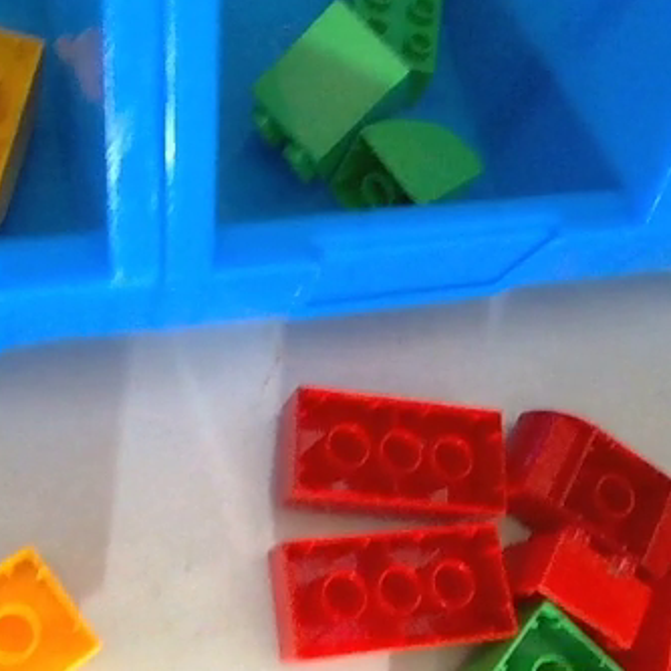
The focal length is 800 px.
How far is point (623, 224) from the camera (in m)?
0.223
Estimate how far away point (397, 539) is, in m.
0.220
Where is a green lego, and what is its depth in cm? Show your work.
Location: (337, 77)
Edges: (276, 145), (379, 40)
Size in the image = sqrt((379 - 276)^2 + (145 - 40)^2) = 147 px
True size ≈ 4.4 cm
Distance = focal length * true size / size in the image = 800 * 4.4 / 147 = 23.9 cm
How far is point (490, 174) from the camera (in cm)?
28.5
